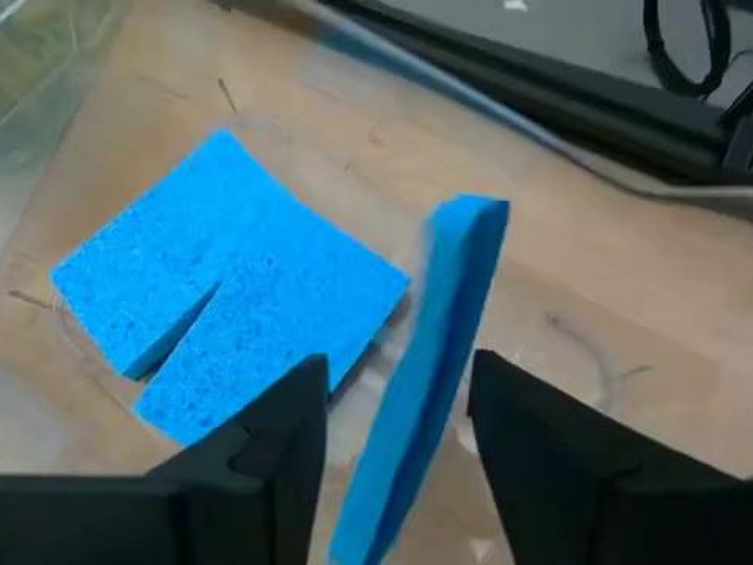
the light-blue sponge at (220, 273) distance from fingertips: 0.122 meters.
